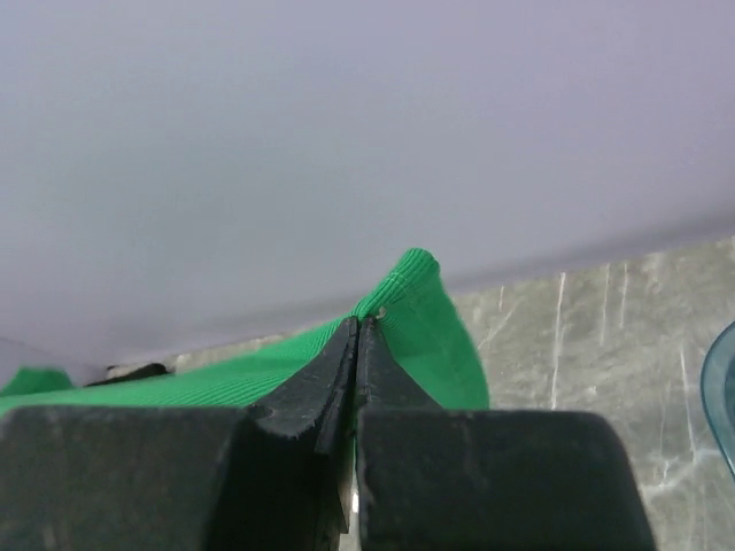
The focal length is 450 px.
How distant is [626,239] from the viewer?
0.458 metres

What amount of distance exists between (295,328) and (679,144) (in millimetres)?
505

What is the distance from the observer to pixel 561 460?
3.1 cm

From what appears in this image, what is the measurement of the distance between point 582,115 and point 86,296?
1.935 feet

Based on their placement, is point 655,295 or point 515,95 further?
point 655,295

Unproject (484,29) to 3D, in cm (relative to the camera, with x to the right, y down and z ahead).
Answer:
(6.2, -14.1, 26.0)

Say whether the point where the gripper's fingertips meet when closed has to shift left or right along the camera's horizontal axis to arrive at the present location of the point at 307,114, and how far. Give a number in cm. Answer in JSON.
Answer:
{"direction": "left", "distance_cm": 4.3}

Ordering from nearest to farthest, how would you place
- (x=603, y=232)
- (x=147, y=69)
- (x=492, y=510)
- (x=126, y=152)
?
(x=492, y=510)
(x=147, y=69)
(x=126, y=152)
(x=603, y=232)

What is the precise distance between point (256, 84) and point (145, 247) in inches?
10.04

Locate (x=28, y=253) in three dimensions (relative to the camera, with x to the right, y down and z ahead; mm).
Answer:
(-371, -21, 475)

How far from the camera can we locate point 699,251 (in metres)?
0.449

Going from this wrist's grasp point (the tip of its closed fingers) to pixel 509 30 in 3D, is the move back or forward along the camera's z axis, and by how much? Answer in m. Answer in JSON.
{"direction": "forward", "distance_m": 0.111}

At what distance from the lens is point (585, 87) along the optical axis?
0.296 meters

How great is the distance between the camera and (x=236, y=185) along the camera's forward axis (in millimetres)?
380

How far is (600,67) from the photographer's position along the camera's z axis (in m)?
0.282

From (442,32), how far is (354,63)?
0.056 m

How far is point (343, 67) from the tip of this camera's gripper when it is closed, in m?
0.198

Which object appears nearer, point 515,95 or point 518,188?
point 515,95

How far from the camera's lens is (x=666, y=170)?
0.368 metres

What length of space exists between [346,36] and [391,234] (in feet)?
0.698

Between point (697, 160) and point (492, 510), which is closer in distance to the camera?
point (492, 510)

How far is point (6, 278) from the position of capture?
524 mm

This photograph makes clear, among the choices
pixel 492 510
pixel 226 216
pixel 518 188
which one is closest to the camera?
pixel 492 510

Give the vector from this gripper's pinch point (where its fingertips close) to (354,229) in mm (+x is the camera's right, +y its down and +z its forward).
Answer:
(-16, -61, 289)

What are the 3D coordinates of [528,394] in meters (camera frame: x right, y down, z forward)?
(0.159, 0.126, 0.469)

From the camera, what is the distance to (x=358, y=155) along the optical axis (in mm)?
350

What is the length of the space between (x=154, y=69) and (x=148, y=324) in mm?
459
